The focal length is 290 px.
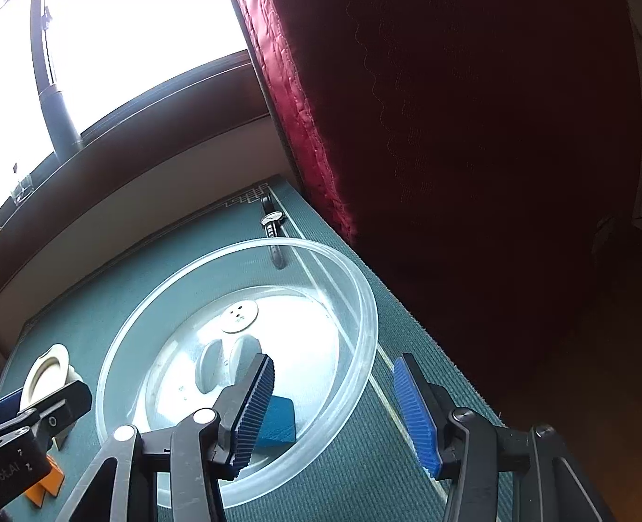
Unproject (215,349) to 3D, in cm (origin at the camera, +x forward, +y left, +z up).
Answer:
(21.4, 8.6, -7.0)

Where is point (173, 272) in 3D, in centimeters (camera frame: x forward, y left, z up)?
(35.2, 19.9, -1.2)

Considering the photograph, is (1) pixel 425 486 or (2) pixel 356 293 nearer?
(1) pixel 425 486

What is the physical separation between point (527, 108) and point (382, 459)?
1.541ft

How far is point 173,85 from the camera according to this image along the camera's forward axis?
1.455ft

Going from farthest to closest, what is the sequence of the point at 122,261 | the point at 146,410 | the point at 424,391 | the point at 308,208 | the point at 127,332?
the point at 122,261 → the point at 308,208 → the point at 127,332 → the point at 146,410 → the point at 424,391

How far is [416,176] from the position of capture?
31.2 cm

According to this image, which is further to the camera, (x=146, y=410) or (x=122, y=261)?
(x=122, y=261)

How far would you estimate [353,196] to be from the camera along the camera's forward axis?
31.4cm

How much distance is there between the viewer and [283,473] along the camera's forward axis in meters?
0.096

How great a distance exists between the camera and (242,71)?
1.403 feet

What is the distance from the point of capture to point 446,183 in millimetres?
323

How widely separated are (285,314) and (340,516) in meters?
0.155

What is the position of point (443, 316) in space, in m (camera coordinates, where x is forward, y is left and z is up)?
(0.426, -0.196, -0.087)

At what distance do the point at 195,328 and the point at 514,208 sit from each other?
46.1 cm

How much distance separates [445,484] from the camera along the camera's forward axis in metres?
0.097

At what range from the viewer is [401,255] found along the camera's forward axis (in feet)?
1.167

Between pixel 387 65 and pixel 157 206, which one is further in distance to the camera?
pixel 157 206

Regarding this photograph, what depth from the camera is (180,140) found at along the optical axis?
0.450 m

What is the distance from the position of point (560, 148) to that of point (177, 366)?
2.077 feet

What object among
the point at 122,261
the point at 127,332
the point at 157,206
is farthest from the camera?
the point at 157,206

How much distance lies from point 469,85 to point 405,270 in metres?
0.259

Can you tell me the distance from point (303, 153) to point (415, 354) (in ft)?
1.012
